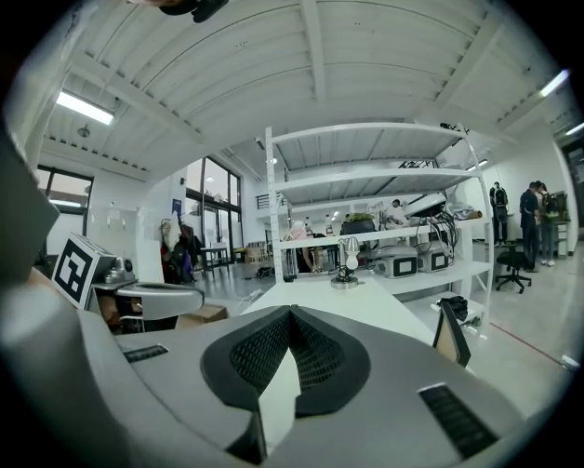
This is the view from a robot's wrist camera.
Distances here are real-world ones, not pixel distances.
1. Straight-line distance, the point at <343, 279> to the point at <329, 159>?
1.24 m.
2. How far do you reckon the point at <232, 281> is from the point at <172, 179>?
3.12 m.
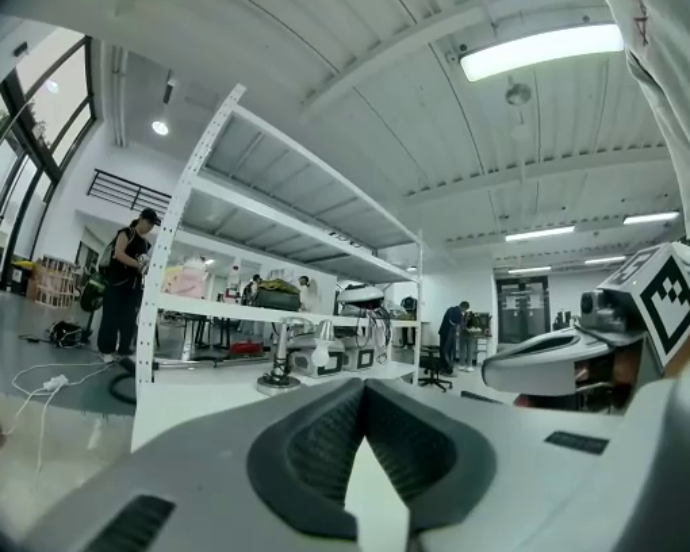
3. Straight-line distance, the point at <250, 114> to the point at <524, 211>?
3.84 m.
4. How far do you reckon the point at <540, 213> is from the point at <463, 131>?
2.36 m.
